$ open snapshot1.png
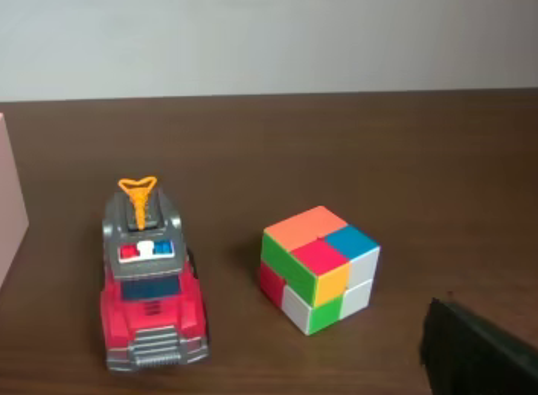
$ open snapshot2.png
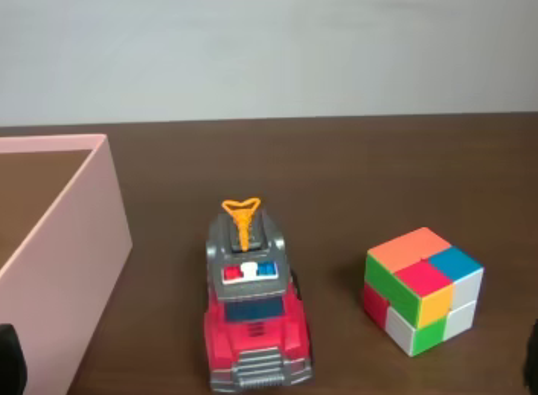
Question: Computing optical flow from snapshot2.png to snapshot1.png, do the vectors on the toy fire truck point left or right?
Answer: left

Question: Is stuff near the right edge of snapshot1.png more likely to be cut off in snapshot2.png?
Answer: yes

